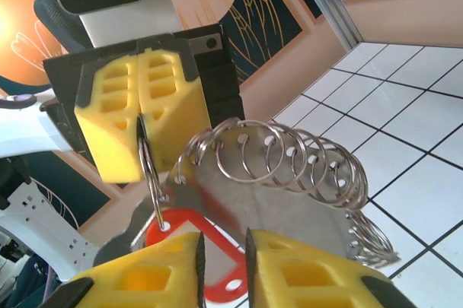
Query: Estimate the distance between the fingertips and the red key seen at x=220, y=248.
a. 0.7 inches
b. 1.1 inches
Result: a
